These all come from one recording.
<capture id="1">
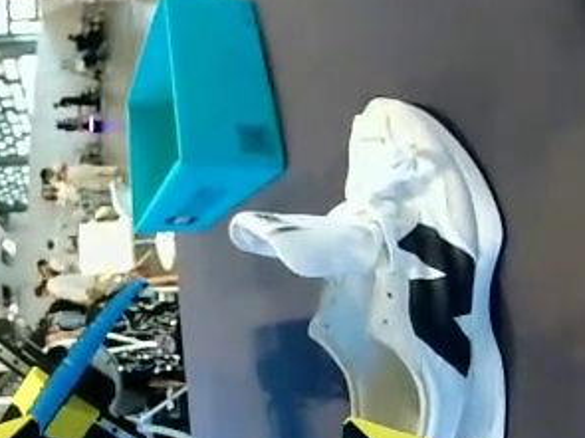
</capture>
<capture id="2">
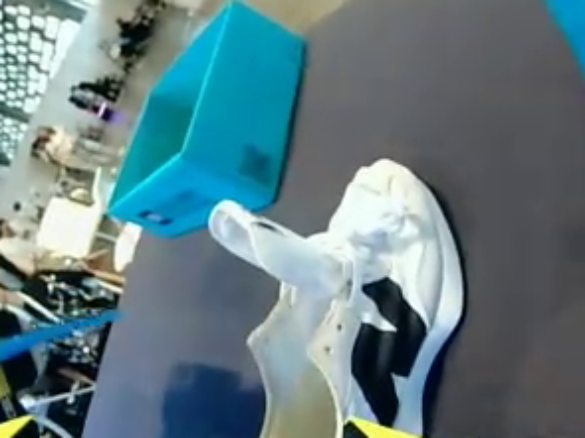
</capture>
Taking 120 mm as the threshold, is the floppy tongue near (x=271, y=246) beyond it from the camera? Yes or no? yes
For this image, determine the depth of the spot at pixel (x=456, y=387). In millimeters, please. 263 mm
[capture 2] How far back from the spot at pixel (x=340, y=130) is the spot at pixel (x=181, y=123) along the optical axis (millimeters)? 390 mm
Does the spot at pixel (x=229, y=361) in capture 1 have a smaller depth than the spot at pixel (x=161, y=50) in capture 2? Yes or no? yes
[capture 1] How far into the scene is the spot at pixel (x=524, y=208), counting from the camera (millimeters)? 260 mm
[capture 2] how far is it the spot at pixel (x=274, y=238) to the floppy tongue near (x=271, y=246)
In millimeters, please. 6 mm
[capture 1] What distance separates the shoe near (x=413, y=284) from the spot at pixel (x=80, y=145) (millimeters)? 6991 mm
